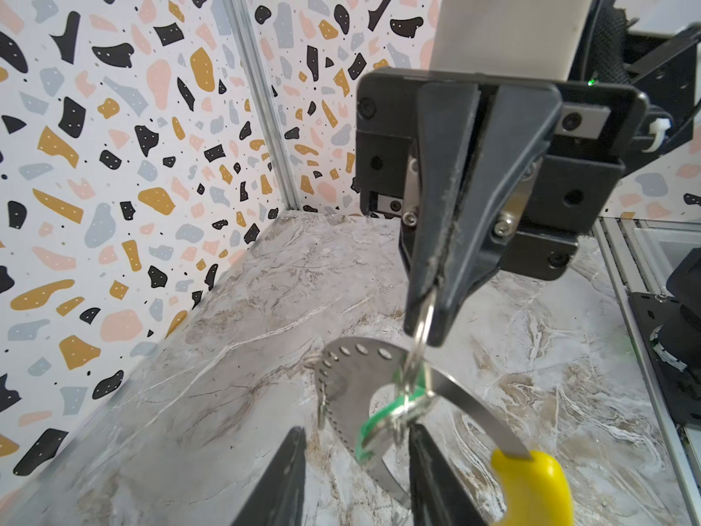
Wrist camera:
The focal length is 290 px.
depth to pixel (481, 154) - 83 mm
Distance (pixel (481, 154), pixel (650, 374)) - 483 mm
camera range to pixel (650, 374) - 369 mm
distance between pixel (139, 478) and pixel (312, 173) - 674 mm
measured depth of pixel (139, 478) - 362 mm
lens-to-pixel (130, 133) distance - 478 mm
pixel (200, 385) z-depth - 451 mm
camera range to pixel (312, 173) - 809 mm
